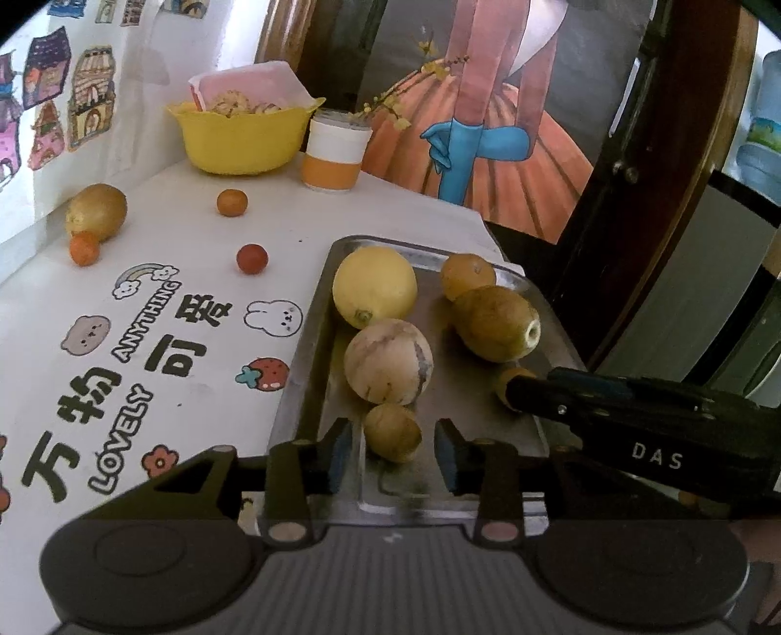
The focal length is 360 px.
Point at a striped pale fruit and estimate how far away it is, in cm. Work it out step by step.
Position in the image: (389, 360)
Opposite edges: (344, 359), (433, 363)
Size in the image = √((433 - 344)² + (363 - 359)²) = 89 px
Physical size ≈ 4.6 cm
Depth = focal length · physical size / size in the image = 360 · 4.6 / 89 = 18.6 cm
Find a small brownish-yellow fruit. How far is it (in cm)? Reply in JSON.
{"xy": [464, 272], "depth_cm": 28.1}
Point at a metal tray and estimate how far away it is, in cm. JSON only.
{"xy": [378, 488], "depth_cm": 15.9}
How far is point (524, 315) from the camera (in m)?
0.22
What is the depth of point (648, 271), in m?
0.68
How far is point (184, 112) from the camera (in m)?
0.35
